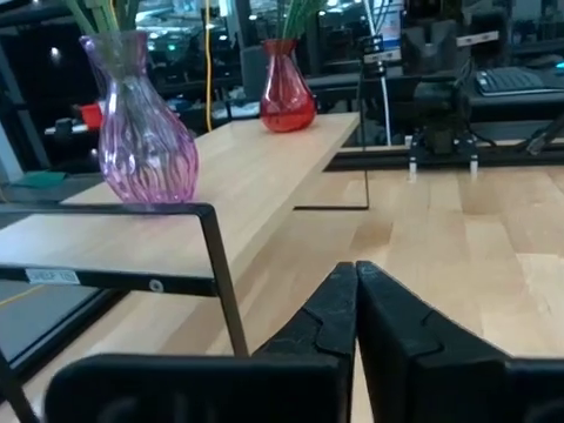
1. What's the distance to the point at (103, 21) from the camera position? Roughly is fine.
Roughly 0.23 meters.
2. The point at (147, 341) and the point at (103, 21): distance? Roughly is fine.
Roughly 0.28 meters.
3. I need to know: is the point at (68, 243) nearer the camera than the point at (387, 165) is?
Yes.
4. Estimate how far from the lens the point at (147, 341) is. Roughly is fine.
Roughly 0.38 meters.
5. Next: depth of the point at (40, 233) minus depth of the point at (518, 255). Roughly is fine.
Roughly -0.14 meters.
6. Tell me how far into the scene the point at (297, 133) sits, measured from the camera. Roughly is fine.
Roughly 0.45 meters.
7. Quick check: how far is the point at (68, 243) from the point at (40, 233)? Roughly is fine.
Roughly 0.04 meters.
